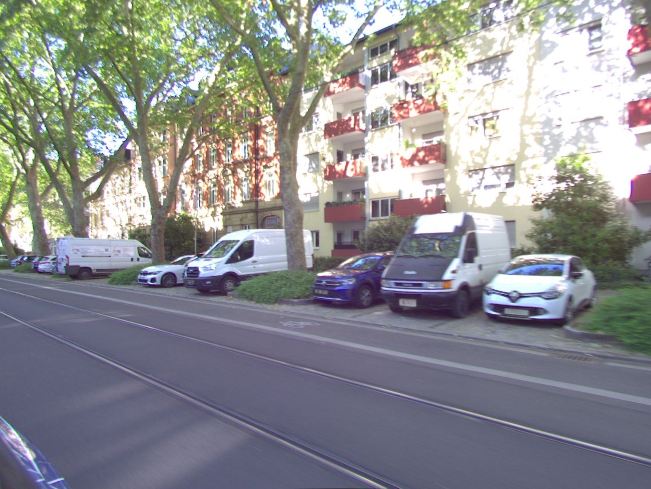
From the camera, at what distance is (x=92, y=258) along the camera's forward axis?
2516 cm

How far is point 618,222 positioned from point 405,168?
1150cm

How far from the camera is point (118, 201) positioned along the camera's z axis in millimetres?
53861

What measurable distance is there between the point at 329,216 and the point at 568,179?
14745 millimetres

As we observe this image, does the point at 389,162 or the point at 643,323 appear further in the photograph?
the point at 389,162

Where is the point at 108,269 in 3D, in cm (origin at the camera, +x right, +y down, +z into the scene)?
(-1336, 149, 2577)

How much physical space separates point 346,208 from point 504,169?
9.83 metres

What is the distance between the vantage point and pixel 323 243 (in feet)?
92.9

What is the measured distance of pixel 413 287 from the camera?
9.16 metres

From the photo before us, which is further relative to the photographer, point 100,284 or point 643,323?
point 100,284

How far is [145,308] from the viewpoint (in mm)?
11649

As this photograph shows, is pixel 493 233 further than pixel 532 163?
No

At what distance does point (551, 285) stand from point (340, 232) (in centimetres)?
2095

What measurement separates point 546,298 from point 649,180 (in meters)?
11.0

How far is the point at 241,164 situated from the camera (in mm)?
34688

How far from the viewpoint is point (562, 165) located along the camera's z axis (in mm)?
15728

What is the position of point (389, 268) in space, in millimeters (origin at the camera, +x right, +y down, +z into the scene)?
(1577, 566, 9907)

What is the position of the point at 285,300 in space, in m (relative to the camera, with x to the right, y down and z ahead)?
(-1.20, 1.63, 12.16)

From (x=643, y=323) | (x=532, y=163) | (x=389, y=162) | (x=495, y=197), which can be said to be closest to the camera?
(x=643, y=323)

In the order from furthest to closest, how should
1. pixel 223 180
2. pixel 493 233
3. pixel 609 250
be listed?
pixel 223 180, pixel 609 250, pixel 493 233

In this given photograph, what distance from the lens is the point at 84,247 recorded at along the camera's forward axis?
2490 cm

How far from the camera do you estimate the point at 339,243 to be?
1082 inches

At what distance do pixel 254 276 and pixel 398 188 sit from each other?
12.7 metres
